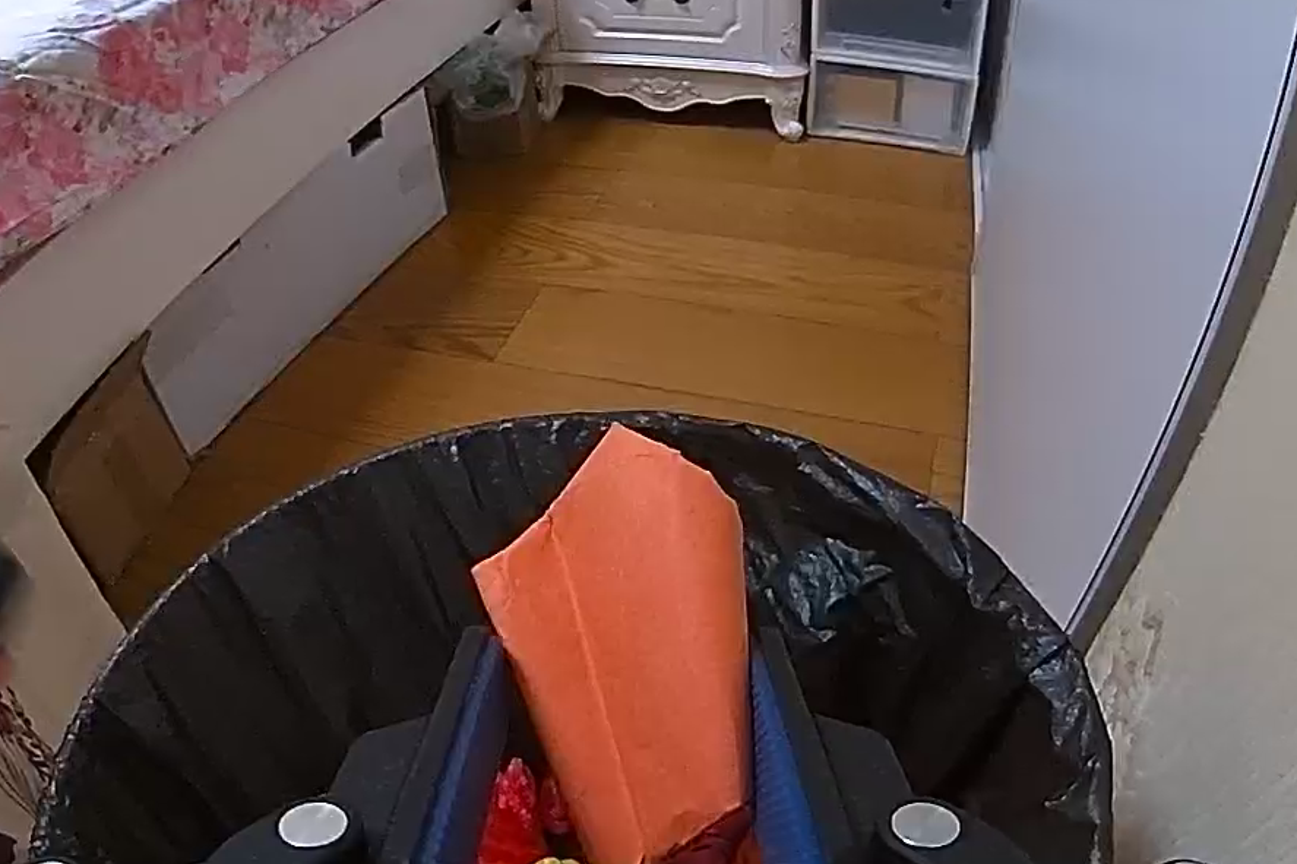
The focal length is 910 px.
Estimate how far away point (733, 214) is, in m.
1.46
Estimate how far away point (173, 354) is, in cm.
102.1
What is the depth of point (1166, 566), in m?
0.29
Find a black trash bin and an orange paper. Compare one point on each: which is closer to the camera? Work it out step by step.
Black trash bin: at (364, 554), depth ~ 27.7 cm
Orange paper: at (616, 608), depth ~ 11.7 cm
Compare the depths: 11.7 < 27.7
Answer: orange paper
